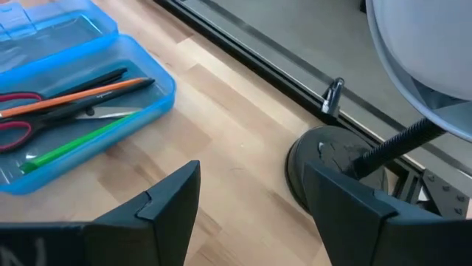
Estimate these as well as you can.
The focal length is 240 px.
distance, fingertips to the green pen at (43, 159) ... 9.8 inches
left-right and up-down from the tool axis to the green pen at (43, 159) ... 8.2 inches to the left, 2.3 inches down
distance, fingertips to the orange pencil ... 11.8 inches
